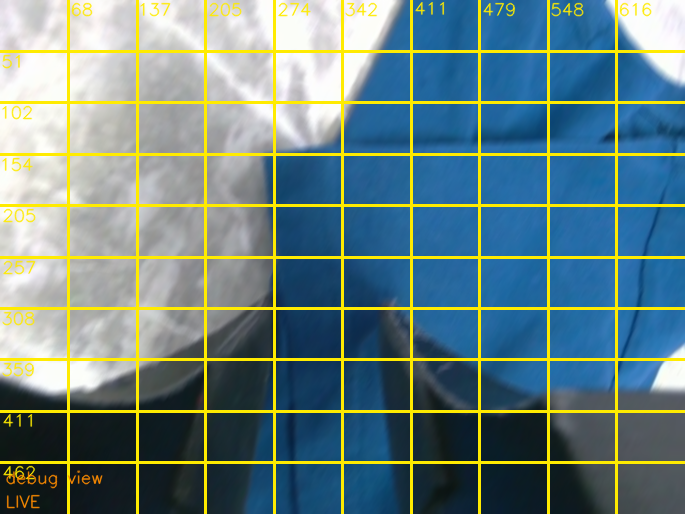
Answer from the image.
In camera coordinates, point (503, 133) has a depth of 17.3cm.
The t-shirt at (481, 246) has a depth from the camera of 17.0cm.
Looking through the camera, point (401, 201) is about 15.6cm away.
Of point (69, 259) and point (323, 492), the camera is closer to point (69, 259).
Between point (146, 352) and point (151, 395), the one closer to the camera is point (151, 395).
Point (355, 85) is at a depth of 15.9cm.
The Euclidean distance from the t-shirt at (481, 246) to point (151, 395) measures 13.8cm.
